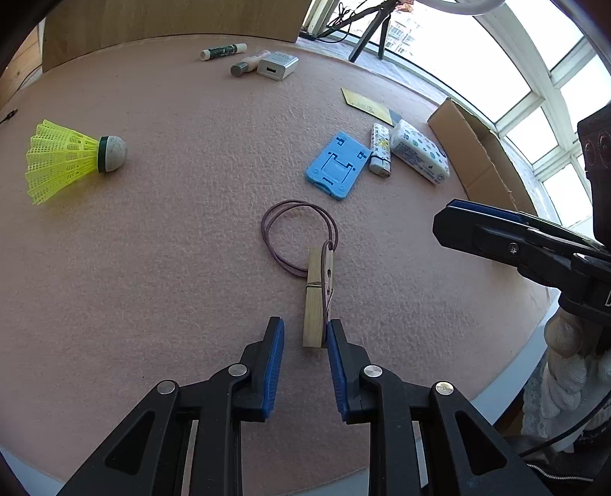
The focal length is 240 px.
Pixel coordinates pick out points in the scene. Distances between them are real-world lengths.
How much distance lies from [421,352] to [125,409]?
0.204 meters

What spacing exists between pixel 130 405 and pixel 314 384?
0.110 m

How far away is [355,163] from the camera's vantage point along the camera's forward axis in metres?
0.200

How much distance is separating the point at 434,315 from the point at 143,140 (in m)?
0.282

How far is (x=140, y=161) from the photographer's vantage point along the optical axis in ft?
0.460

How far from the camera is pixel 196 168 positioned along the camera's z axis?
15.4 centimetres

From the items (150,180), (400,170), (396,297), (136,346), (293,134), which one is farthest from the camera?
(400,170)

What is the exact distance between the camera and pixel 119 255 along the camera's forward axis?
0.113 meters

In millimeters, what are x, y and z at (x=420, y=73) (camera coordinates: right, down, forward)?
(339, -526, 510)

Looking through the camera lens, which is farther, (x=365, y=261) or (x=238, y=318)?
(x=365, y=261)

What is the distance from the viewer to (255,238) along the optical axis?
14.8cm

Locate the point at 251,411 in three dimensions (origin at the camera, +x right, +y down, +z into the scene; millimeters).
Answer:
(-18, 53, 63)

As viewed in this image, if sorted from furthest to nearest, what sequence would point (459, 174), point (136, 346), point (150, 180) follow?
point (459, 174)
point (150, 180)
point (136, 346)

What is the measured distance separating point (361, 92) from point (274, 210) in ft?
0.865

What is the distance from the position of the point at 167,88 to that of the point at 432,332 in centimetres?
34.4

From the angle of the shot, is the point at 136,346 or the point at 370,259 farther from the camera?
the point at 370,259

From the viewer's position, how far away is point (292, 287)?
0.143 m

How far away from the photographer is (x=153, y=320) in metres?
0.108

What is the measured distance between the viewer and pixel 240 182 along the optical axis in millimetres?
161

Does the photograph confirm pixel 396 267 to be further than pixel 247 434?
Yes

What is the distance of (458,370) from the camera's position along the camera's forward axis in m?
0.160

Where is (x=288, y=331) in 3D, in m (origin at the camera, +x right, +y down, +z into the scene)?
(-0.010, 0.048, 0.132)

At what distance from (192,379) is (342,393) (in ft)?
0.270
